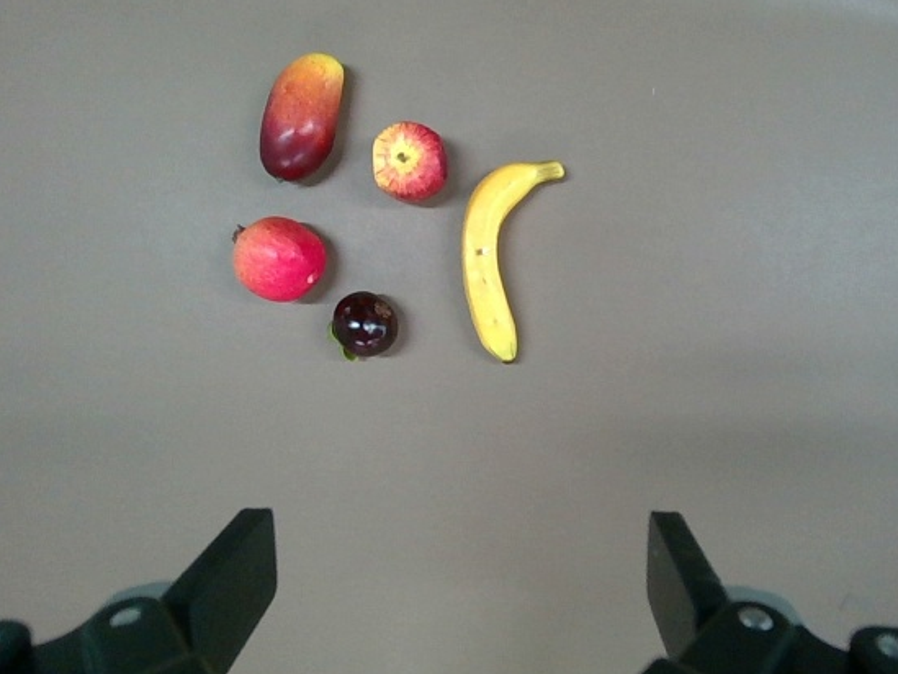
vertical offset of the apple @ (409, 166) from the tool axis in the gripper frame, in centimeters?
up: 14.8 centimeters
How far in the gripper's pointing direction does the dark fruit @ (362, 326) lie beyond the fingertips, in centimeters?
around 41.0 centimeters
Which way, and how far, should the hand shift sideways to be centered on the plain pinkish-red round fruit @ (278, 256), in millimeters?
left: 186 millimeters
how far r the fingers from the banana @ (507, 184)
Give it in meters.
around 0.449 meters
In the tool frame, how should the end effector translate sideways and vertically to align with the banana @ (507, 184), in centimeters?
right: 1.6 centimeters, up: 13.5 centimeters
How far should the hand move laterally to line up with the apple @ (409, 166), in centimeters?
left: 7.0 centimeters
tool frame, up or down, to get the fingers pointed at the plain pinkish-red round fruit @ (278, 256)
up
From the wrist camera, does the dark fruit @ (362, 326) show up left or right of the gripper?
left
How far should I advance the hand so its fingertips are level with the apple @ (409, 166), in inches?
around 15.8 inches
